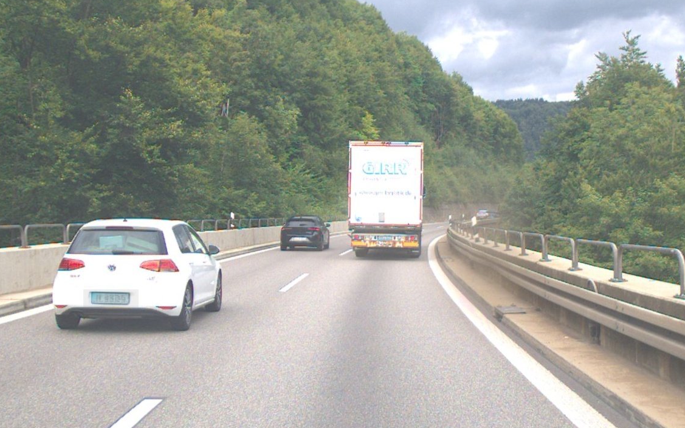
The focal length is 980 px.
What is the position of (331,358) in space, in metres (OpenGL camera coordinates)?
(-0.12, -1.49, -10.61)

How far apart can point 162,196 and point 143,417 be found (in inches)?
1276

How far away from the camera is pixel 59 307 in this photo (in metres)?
11.5

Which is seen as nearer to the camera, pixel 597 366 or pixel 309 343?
pixel 597 366

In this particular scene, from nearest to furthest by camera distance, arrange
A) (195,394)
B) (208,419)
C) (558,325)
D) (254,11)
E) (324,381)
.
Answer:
(208,419)
(195,394)
(324,381)
(558,325)
(254,11)

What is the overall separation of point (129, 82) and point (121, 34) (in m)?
2.80

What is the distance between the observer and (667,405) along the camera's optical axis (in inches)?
295

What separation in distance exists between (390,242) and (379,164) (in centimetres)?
253

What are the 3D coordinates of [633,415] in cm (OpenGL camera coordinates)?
(231, -152, -770)

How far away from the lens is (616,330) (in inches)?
415

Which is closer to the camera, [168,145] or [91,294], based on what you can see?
[91,294]

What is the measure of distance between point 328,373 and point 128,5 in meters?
33.6

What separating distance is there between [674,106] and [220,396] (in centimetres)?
6722

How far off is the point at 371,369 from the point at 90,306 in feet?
12.1

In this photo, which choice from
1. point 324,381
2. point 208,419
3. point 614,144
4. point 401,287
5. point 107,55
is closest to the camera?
point 208,419

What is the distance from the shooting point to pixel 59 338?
39.7 ft

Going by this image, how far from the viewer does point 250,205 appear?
55.2 meters

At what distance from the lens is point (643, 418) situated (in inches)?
294

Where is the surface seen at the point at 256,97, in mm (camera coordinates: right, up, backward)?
(-5341, 6866, -60958)

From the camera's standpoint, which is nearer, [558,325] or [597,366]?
[597,366]

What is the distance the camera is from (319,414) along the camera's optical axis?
299 inches

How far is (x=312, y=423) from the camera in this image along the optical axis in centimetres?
728

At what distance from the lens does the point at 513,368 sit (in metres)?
9.96
